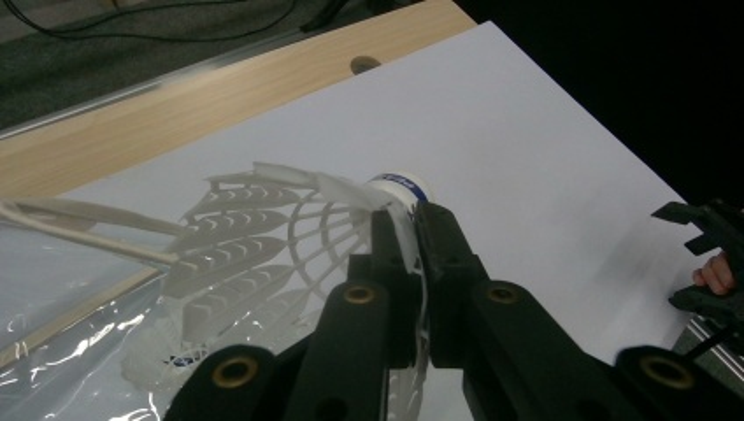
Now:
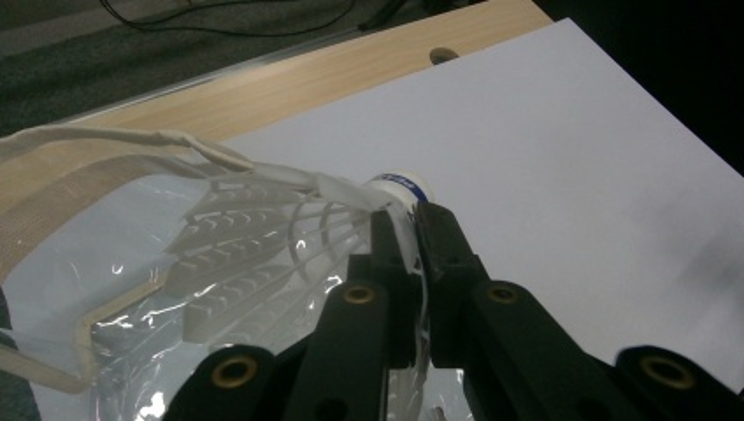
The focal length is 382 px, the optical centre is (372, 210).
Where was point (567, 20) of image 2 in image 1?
[489, 23]
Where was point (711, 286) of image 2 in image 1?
[627, 279]
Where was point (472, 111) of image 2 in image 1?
[395, 120]
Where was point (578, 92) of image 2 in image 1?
[501, 94]
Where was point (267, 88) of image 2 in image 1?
[177, 107]
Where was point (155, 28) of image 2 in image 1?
[78, 36]
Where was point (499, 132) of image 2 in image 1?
[422, 140]
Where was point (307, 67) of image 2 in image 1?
[222, 82]
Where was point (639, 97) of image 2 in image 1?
[560, 97]
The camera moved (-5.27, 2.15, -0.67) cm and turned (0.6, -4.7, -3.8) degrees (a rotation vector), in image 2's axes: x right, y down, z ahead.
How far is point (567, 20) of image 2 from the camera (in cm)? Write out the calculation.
In image 1: (489, 23)
Lens distortion: small
Without the rotation = (489, 23) rotated by (-0.6, 4.7, 3.8) degrees = (536, 32)
Parallax in x = 536 - 567 = -31 px
Pixels from centre = 536 - 372 = 164 px
Depth = (focal length * move right - pixels from centre * move ahead) / parallax = (382 * (-5.27) - 164 * (-0.67)) / (-31) = (-2013.14 - (-109.88)) / (-31) = -1903.26 / (-31) = 61.4 cm
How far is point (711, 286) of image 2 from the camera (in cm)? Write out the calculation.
In image 1: (627, 279)
Lens distortion: small
Without the rotation = (627, 279) rotated by (-0.6, 4.7, 3.8) degrees = (670, 306)
Parallax in x = 670 - 711 = -41 px
Pixels from centre = 670 - 372 = 298 px
Depth = (focal length * move right - pixels from centre * move ahead) / parallax = (382 * (-5.27) - 298 * (-0.67)) / (-41) = (-2013.14 - (-199.66)) / (-41) = -1813.48 / (-41) = 44.2 cm
